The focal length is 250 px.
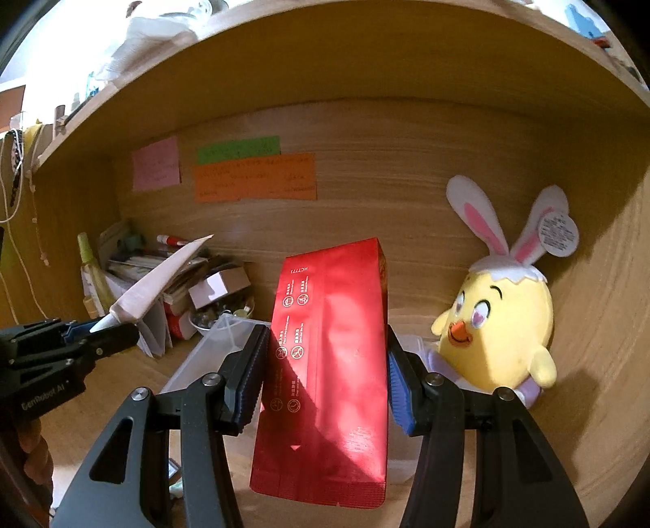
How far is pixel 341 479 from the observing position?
65 mm

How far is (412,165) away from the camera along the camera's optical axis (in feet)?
0.893

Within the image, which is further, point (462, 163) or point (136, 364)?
point (136, 364)

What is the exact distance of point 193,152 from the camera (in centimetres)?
33.1

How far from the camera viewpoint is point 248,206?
13.81 inches

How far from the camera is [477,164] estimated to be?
24.6 centimetres

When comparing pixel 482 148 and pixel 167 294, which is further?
pixel 167 294

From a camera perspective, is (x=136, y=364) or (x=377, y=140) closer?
(x=377, y=140)

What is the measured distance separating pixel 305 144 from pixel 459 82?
202 millimetres

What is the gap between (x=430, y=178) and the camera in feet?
0.897

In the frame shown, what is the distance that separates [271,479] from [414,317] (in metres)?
0.331

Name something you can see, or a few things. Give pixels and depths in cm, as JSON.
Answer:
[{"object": "red foil pouch", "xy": [329, 361], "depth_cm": 9.6}]

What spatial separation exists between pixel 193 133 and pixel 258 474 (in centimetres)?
42.1

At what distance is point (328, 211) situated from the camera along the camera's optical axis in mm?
326

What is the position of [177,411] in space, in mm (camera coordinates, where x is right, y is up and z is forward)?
(-48, -48, 64)

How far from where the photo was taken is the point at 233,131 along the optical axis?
0.995 ft

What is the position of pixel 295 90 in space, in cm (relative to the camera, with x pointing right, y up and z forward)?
(-2.7, 19.2, 21.9)

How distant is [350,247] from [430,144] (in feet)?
0.723
